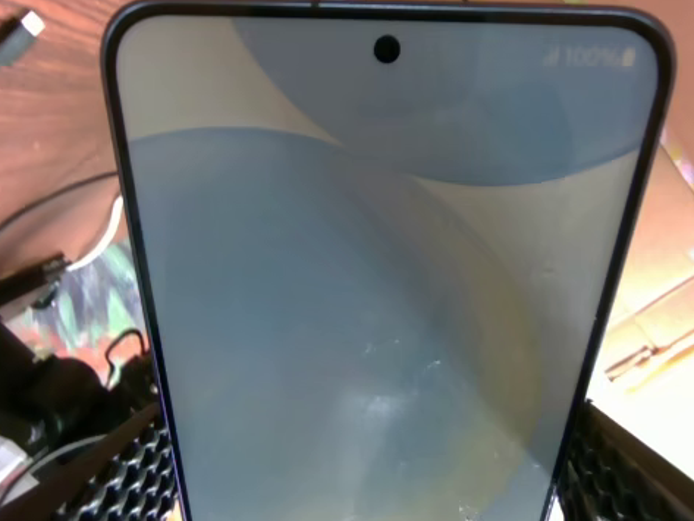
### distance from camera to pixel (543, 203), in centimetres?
6.6

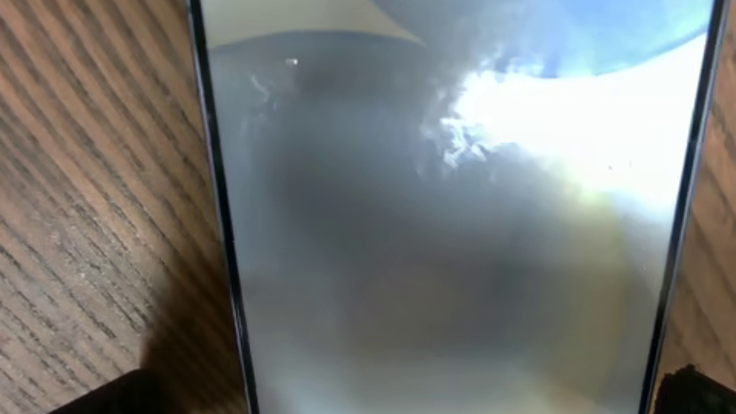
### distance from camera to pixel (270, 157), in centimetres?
8.3

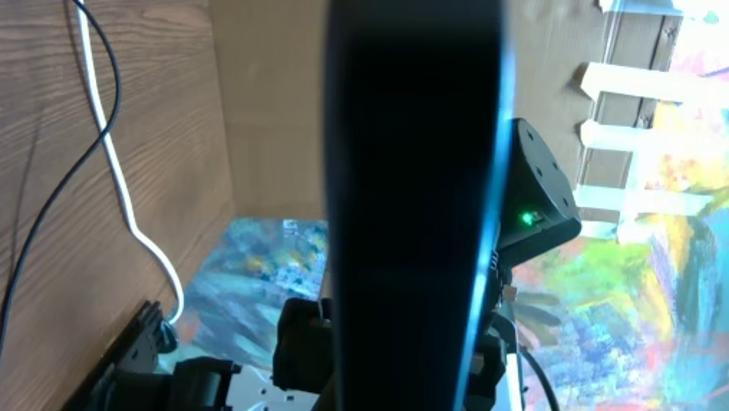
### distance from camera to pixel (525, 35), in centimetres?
87.0

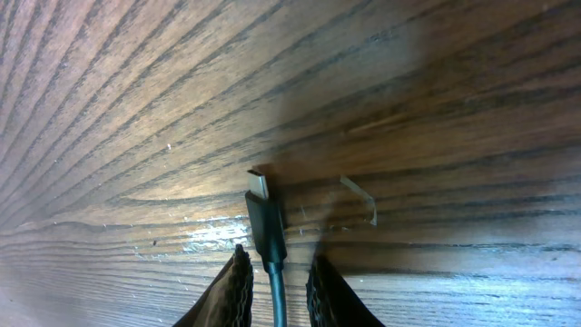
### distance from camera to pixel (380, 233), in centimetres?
8.0

